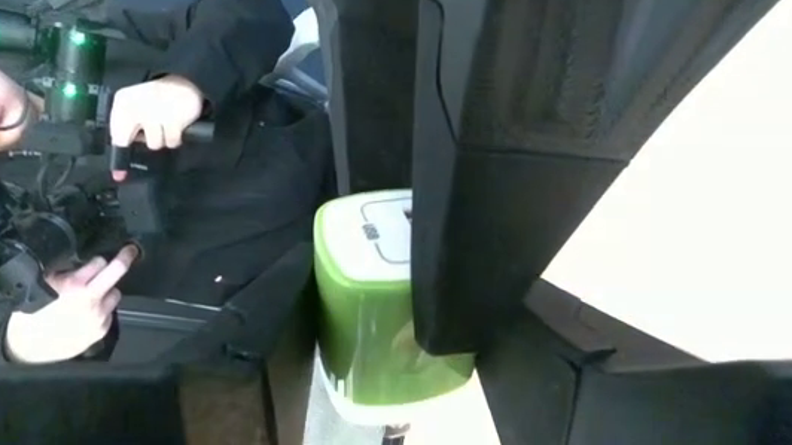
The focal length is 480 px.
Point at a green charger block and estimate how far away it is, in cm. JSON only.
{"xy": [386, 378], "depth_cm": 8.3}
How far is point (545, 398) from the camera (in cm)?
6.9
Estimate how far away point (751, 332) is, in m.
0.212
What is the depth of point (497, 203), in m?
0.062
